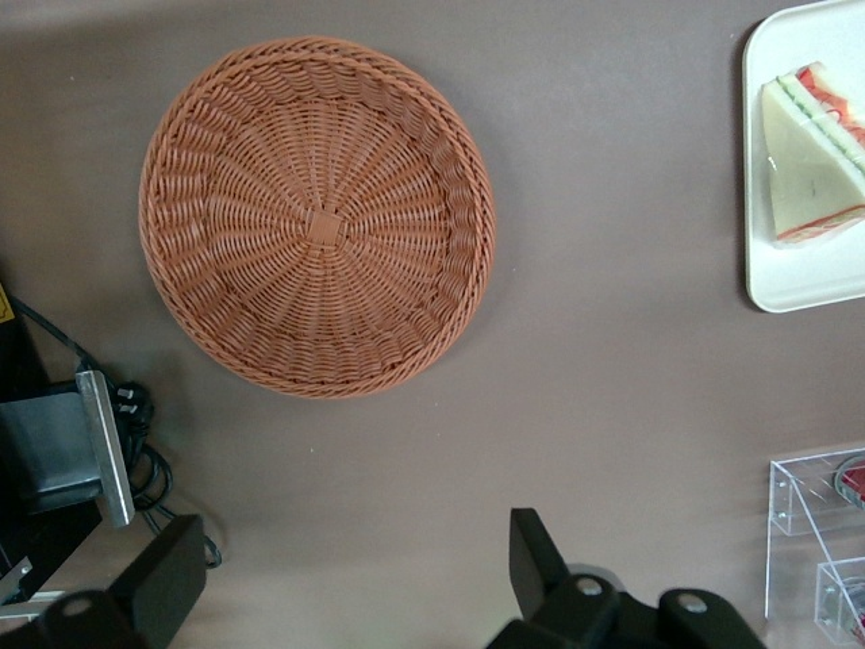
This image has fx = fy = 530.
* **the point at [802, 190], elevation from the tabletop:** 0.043 metres
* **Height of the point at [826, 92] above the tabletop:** 0.026 metres
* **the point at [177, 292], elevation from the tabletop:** 0.050 metres
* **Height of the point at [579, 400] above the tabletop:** 0.000 metres
